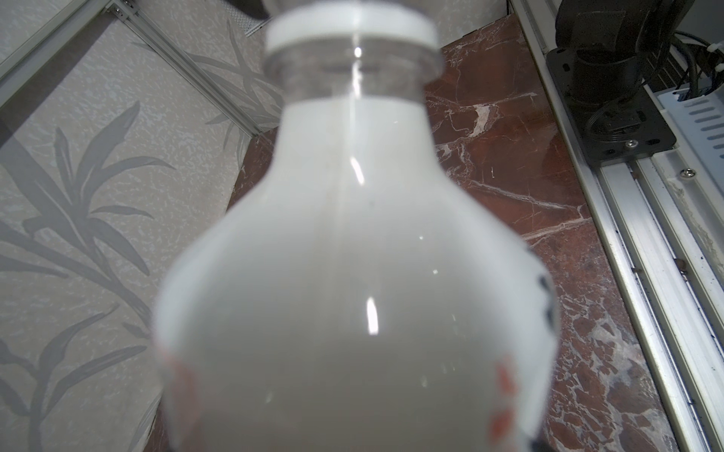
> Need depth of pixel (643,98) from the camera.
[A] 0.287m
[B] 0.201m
A
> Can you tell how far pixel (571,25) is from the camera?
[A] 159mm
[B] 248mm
B
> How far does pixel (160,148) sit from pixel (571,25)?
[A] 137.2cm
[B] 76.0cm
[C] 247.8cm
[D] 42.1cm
B
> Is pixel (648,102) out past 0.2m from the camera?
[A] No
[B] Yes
B
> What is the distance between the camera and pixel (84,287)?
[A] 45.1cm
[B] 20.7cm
A
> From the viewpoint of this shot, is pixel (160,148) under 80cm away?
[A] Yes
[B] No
A
